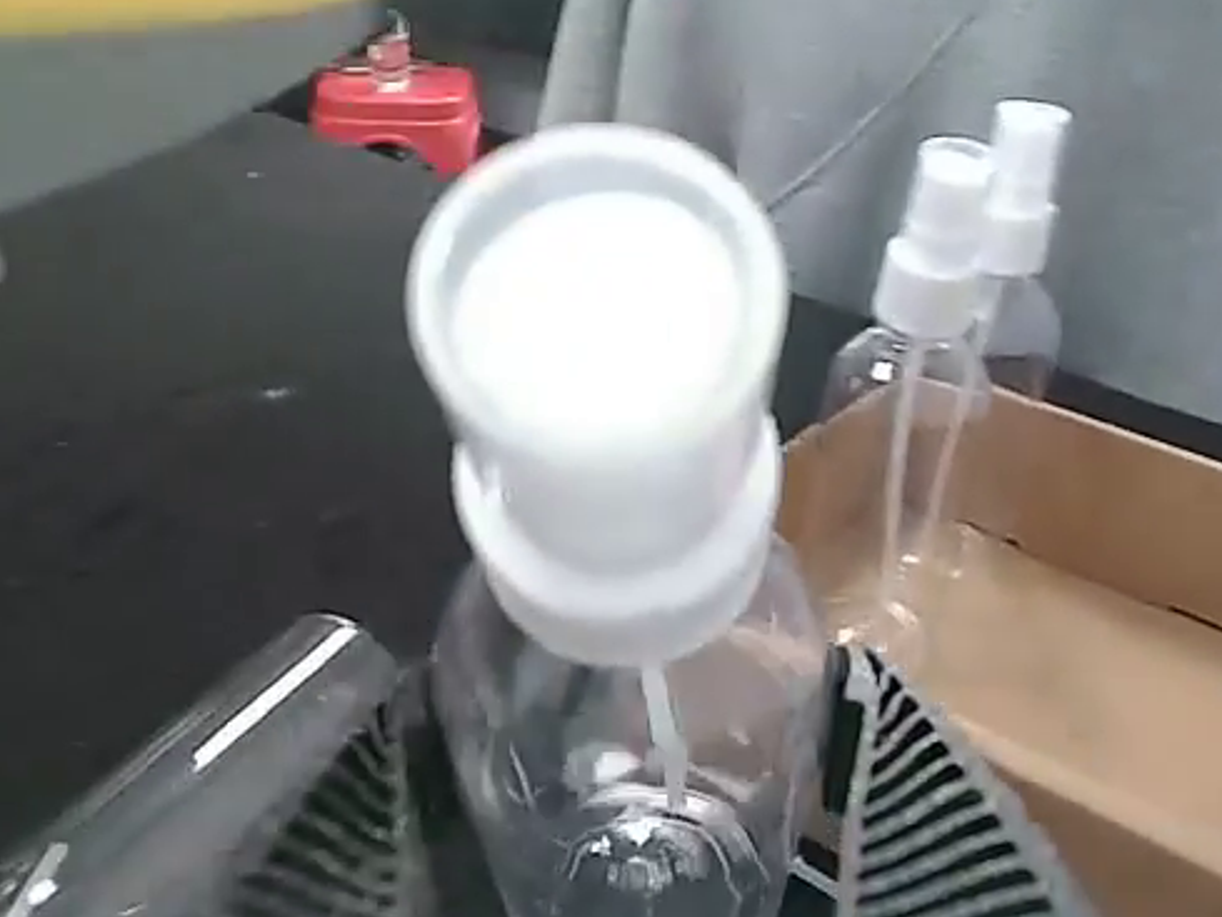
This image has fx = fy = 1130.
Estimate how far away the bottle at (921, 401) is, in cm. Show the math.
Physical size ≈ 3.9 cm
Opposite edges: (829, 385), (981, 413)
Apparent size = √((981 - 829)² + (413 - 385)²) = 155 px
Depth = focal length × physical size / apparent size = 1130 × 3.9 / 155 = 28.4 cm
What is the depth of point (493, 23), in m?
2.072
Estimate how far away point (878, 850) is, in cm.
9.9
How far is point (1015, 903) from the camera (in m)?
0.092
